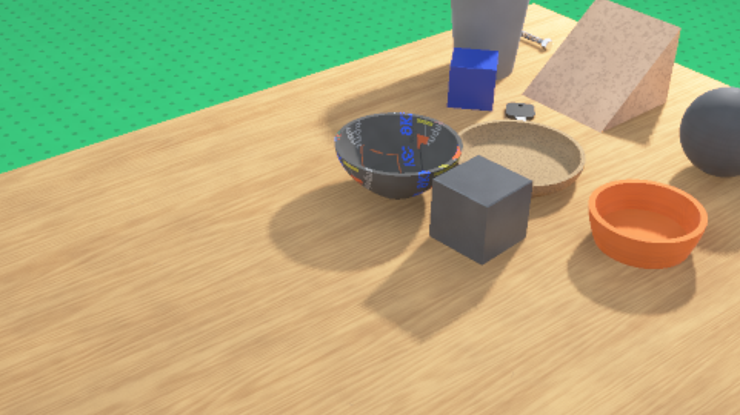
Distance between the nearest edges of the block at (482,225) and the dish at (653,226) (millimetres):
39 millimeters
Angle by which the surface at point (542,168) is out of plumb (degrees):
90°
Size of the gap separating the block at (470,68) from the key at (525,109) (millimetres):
10 millimeters
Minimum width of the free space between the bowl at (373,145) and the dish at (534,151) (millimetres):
9 millimeters
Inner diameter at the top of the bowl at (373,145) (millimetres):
84 millimeters
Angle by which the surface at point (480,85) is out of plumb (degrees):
0°
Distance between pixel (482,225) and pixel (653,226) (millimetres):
130 millimeters
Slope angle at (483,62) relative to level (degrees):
2°
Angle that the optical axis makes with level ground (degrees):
33°
